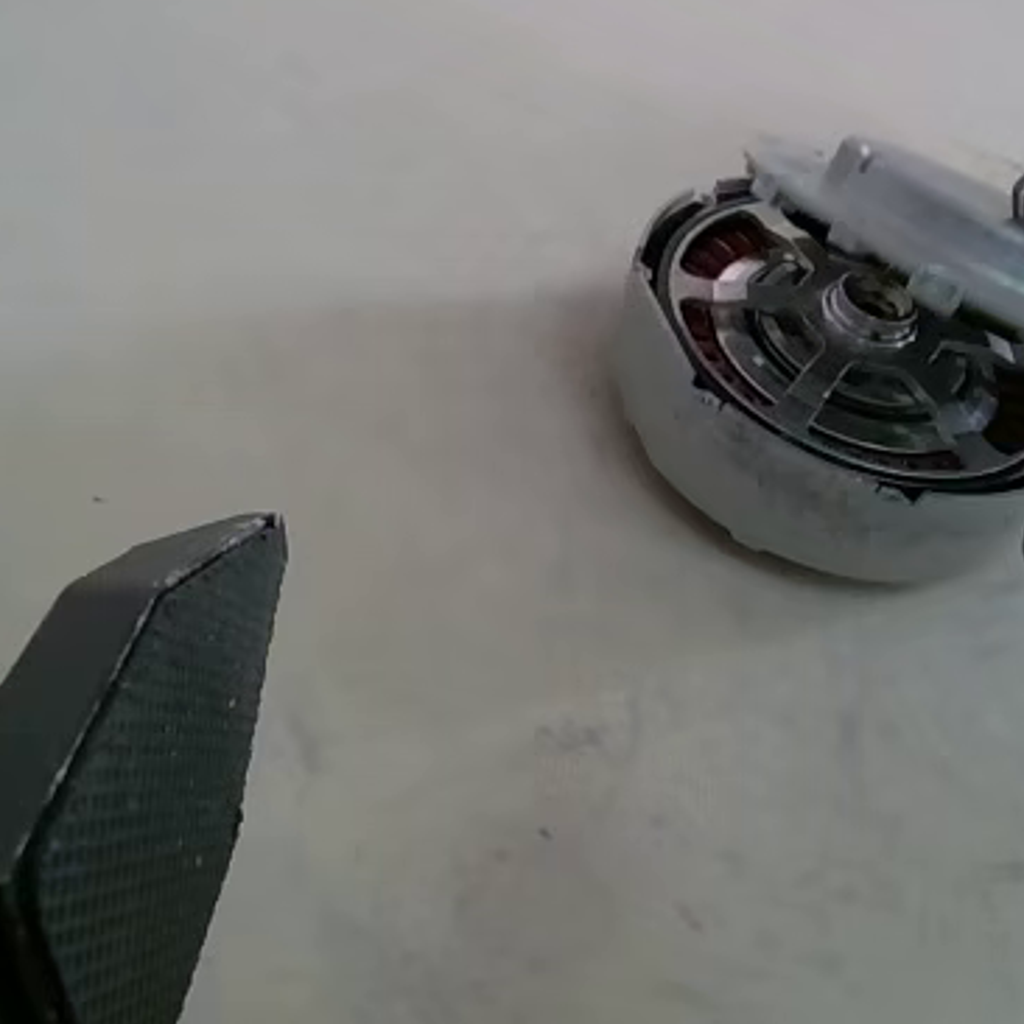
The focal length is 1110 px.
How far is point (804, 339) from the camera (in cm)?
19.2
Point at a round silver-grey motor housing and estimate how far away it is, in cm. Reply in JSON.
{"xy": [865, 435], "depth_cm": 18.5}
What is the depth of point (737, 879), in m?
0.151
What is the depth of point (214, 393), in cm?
18.9
